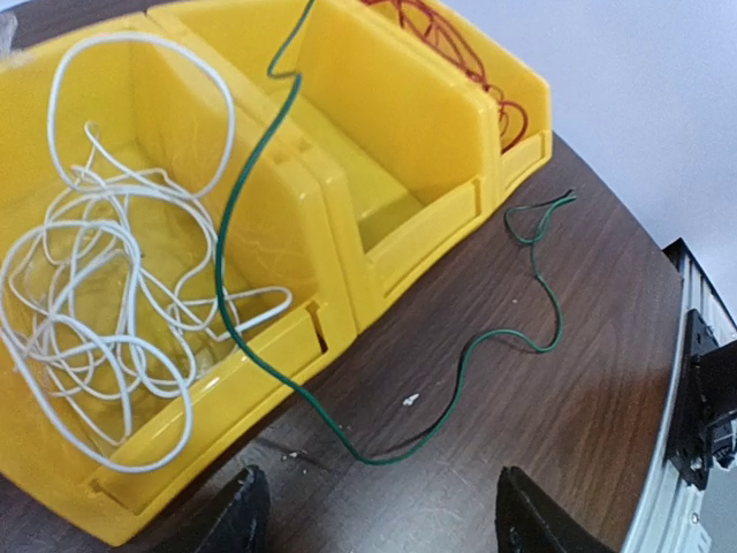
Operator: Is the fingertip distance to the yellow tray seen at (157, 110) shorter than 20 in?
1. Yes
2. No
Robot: 1. Yes
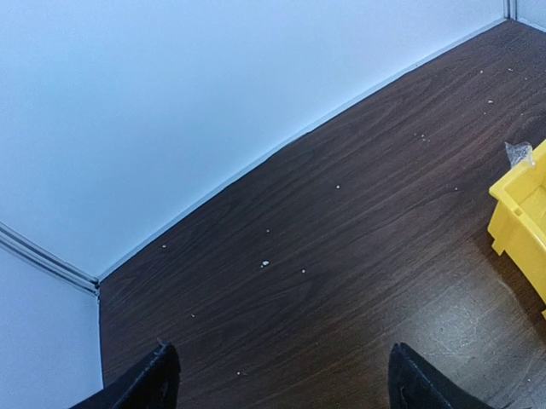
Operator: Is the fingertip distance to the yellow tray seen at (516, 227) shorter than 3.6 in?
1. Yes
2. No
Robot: 2. No
